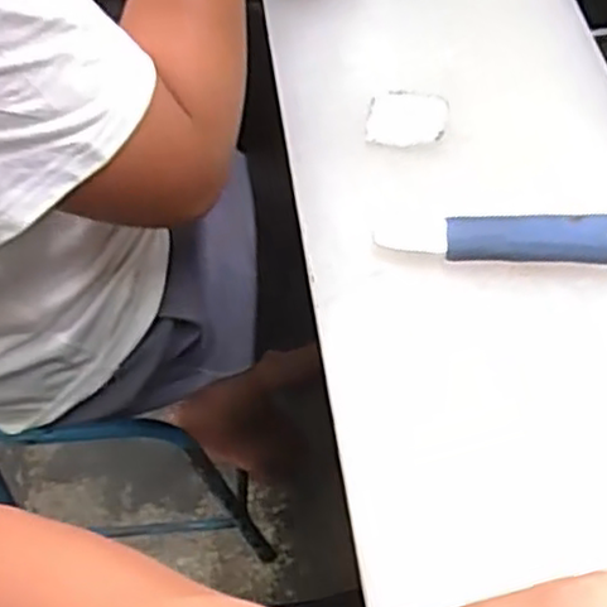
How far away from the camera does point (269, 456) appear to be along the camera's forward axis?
1.125m

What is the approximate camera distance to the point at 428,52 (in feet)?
2.207

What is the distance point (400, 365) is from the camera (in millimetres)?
576

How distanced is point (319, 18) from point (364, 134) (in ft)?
0.545

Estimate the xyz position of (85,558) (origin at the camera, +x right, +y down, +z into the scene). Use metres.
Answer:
(-0.087, 0.102, 0.345)

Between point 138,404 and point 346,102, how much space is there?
320mm

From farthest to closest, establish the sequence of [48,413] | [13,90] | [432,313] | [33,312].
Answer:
[48,413] > [33,312] > [432,313] > [13,90]

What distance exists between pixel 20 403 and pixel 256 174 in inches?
12.45

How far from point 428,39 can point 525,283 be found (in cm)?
24.7

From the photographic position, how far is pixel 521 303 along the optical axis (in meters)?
0.541

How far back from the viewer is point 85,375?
0.691 meters

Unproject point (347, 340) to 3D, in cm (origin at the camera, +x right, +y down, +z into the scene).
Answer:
(2.9, 2.4, 56.5)

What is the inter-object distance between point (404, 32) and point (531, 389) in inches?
12.15

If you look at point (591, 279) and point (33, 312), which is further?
point (33, 312)

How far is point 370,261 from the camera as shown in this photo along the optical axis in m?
0.546

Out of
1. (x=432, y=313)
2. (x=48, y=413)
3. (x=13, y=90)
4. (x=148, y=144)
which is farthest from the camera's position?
(x=48, y=413)

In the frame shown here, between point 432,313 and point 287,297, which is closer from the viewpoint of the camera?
point 432,313

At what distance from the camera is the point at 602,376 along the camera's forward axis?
550 millimetres

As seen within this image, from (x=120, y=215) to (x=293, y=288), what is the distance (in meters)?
0.263

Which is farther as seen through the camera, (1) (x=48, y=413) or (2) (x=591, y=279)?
(1) (x=48, y=413)

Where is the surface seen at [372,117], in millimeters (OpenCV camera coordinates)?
(50, -133, 616)

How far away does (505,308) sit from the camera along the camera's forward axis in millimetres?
544

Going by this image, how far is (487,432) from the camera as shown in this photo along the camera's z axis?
584 millimetres
